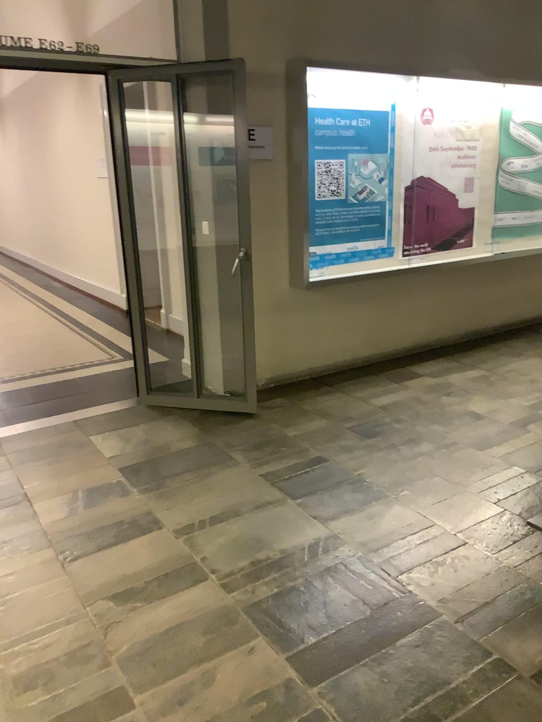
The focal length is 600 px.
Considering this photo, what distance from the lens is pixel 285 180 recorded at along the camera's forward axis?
163 inches

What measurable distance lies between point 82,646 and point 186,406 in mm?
2076

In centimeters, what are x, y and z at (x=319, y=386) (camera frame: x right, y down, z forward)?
(36, 25, 444)

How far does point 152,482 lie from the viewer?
3076 millimetres

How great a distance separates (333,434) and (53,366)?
252cm

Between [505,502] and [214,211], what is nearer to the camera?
[505,502]

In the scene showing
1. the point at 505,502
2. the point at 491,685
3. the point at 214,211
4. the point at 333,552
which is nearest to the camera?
the point at 491,685

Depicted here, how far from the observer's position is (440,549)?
2467 millimetres

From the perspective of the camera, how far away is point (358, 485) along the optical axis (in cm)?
301

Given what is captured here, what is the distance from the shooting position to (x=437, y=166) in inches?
189

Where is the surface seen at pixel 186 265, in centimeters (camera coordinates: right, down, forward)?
(-59, -62, 424)

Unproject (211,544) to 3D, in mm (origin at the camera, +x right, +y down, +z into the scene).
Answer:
(-245, 808, 2539)

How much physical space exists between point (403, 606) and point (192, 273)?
2.78m

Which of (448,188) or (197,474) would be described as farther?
(448,188)

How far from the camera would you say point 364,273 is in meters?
4.66

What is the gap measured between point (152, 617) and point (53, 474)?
4.31 feet

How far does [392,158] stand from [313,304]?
4.19ft

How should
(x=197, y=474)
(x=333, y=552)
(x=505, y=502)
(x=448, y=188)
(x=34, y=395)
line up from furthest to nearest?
(x=448, y=188), (x=34, y=395), (x=197, y=474), (x=505, y=502), (x=333, y=552)

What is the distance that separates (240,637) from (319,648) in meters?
0.27

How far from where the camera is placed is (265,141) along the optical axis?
4.03 meters

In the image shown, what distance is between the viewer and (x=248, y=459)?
3.32 m

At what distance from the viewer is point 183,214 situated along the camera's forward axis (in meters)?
4.13

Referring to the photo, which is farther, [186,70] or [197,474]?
[186,70]
